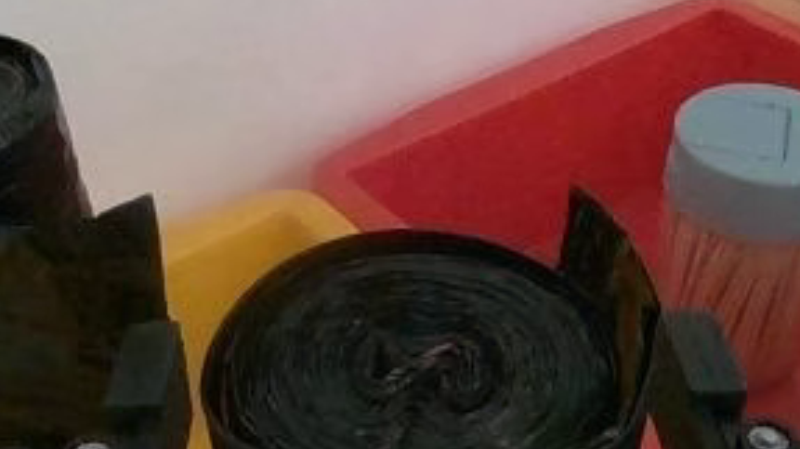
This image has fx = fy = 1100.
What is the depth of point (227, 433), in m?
0.133
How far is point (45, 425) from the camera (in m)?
0.182
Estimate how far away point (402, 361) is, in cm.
14.0
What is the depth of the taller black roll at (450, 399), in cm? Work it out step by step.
Physical span: about 5.4 cm
Endpoints: (208, 412), (642, 390)
Span in pixels = sqrt((642 - 208)^2 + (412 - 390)^2) = 435 px
Depth = focal length * physical span / span in pixels = 1100 * 5.4 / 435 = 13.7 cm
